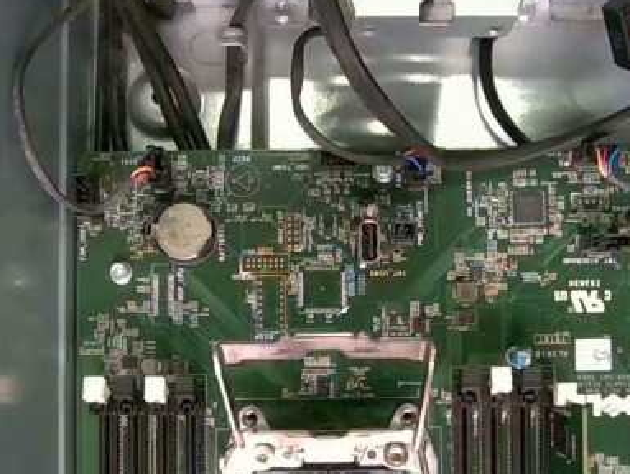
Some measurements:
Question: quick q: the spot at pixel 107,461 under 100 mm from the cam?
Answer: no

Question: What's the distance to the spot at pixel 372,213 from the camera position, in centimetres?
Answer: The depth is 23.3 cm.

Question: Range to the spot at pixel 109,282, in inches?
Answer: Its depth is about 9.3 in.

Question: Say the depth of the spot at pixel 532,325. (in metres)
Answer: 0.227 m from the camera.

